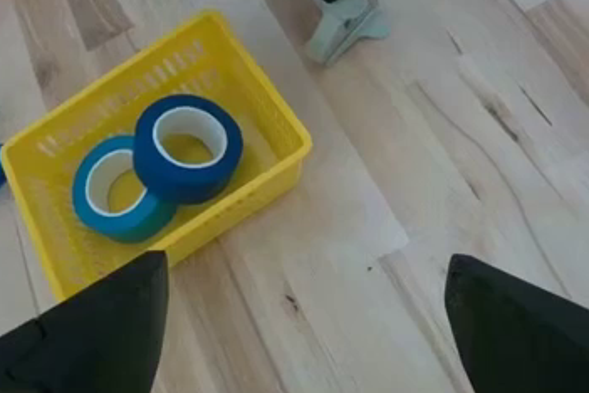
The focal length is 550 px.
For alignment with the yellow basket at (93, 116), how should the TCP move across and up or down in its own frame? left: 110 millimeters, then down: 23 millimeters
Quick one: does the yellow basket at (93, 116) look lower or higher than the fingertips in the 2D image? higher
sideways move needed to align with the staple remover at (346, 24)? right: 42 millimeters
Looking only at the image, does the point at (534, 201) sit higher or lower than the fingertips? higher
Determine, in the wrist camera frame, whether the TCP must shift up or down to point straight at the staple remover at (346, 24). up
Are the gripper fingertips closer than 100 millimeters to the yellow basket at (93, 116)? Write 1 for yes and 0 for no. 0
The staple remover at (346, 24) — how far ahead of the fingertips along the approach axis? 242 millimeters
